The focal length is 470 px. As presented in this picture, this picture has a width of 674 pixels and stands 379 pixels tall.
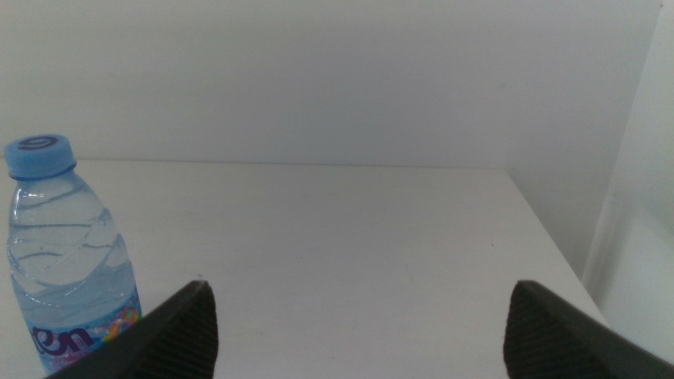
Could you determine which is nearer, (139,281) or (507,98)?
(139,281)

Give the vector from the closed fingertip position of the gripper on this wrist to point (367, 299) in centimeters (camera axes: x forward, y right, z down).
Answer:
(27.8, 2.3, 5.8)

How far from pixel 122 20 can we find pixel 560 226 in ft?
2.11

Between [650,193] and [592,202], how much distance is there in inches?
4.02

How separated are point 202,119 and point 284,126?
0.11 meters

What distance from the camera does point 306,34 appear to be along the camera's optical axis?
573 mm

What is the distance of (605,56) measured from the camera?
1.889 feet

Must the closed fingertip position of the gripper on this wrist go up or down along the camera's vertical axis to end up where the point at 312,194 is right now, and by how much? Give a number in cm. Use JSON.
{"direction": "up", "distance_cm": 2.9}

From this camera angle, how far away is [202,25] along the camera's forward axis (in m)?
0.57

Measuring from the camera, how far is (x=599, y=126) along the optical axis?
0.62m

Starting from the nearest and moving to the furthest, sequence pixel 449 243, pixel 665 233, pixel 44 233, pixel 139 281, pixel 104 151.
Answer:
pixel 44 233
pixel 139 281
pixel 449 243
pixel 665 233
pixel 104 151

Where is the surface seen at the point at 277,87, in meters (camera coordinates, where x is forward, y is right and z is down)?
(0.604, -0.067, -0.132)

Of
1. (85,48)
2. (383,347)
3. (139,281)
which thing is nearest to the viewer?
(383,347)

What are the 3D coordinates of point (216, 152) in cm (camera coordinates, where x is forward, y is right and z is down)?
(64.6, -15.4, -5.4)

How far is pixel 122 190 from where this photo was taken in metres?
0.57

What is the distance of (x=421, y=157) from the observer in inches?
25.28

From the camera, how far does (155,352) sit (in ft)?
0.28

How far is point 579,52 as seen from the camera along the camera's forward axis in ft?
1.89

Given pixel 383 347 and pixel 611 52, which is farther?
pixel 611 52

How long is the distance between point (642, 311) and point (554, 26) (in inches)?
14.11

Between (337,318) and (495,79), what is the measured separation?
0.38m

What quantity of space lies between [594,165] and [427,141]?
0.749 feet

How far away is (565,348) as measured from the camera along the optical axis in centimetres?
9.1

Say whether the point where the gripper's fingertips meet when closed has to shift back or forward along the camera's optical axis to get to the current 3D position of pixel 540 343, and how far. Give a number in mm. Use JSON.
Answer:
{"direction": "back", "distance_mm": 19}

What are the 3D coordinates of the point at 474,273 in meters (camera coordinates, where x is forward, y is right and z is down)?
(0.433, 0.131, 0.074)

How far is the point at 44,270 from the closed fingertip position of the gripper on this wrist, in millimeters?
223

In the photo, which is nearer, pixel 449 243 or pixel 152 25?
pixel 449 243
